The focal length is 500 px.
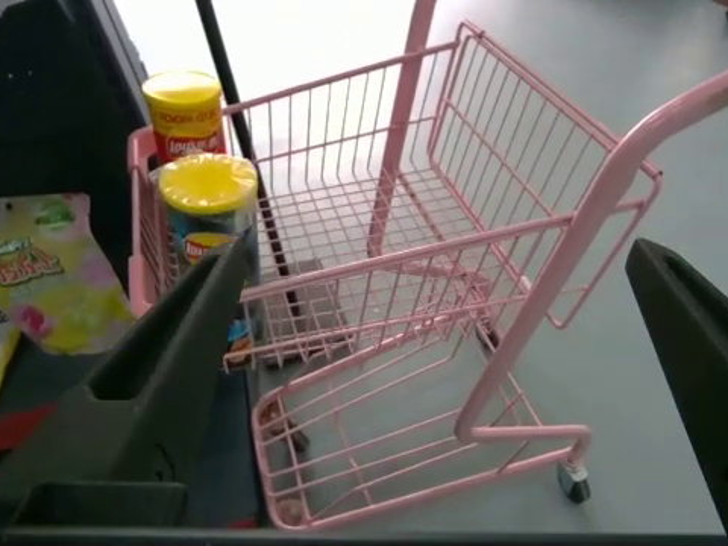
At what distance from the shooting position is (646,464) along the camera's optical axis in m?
1.032

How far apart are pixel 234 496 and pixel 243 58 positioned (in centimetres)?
203.0

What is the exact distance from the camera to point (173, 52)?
7.295ft

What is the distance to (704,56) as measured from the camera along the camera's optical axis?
88.19 inches

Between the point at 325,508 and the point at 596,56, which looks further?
the point at 596,56

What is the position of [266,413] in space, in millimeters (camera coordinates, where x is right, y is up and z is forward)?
(-197, -287, 1033)

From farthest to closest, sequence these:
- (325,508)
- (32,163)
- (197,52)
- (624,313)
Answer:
(197,52)
(624,313)
(325,508)
(32,163)

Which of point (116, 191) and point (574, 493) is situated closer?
point (116, 191)

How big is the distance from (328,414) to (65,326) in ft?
1.953

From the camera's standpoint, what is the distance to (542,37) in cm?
246.5

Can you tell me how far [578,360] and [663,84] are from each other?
158.2 centimetres

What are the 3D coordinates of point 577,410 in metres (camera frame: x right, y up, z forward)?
(0.491, -0.316, 1.118)

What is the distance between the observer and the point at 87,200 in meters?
0.565

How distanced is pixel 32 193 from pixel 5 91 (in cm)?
15.4

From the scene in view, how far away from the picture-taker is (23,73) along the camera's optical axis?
63.0cm

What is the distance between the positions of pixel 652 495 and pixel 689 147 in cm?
133.3

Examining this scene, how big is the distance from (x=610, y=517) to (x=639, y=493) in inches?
3.40

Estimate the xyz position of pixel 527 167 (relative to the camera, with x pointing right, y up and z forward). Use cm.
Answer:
(55.8, 36.0, 167.1)

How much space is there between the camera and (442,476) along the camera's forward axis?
1014mm

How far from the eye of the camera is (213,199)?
36.1 centimetres

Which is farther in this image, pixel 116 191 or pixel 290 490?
pixel 290 490

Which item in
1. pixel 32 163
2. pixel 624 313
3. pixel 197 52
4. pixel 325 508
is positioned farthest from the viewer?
pixel 197 52

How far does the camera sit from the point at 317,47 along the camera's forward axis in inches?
94.13
